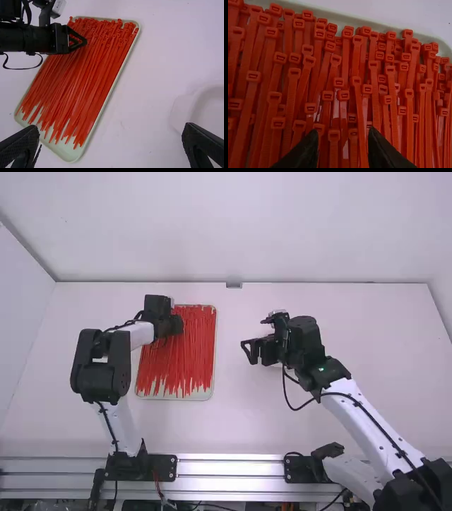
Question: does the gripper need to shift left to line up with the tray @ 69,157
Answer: yes

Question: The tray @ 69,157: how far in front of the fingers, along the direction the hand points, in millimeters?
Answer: roughly 145mm

